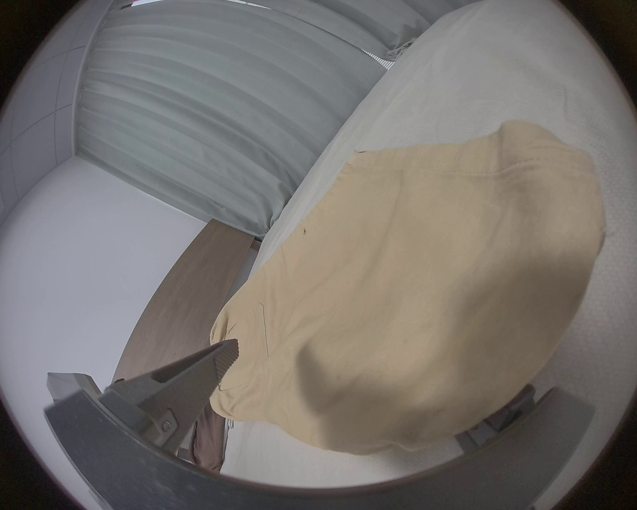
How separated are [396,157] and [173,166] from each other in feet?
4.88

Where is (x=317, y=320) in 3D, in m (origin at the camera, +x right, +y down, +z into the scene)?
(-0.001, 0.052, 0.133)

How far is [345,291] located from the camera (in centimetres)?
12.3

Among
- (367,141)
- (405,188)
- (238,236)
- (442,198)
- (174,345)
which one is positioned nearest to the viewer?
(442,198)

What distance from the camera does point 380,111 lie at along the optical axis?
0.29 metres

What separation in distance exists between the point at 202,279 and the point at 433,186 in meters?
1.16

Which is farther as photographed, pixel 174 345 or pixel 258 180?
pixel 258 180

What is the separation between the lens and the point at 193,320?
0.77 m

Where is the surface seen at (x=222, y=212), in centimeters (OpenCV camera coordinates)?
(-74.8, -33.7, 122.1)

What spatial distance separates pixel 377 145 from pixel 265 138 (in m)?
0.94

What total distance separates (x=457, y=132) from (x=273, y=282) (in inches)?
10.33

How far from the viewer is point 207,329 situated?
2.557 feet

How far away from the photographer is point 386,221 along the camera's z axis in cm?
11.9

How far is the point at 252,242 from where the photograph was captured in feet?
4.36

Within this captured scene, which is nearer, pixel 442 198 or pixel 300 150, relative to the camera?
pixel 442 198

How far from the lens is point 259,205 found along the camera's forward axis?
118.2 cm

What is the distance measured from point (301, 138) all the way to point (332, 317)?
1.07 m

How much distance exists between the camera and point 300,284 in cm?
18.9

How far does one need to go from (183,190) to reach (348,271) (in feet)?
4.92

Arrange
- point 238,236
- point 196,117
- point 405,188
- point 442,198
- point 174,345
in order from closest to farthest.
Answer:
point 442,198 < point 405,188 < point 174,345 < point 196,117 < point 238,236

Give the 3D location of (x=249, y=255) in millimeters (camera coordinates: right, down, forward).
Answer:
(-518, -5, 1259)

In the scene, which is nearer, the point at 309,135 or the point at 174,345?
the point at 174,345

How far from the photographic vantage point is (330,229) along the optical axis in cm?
18.5
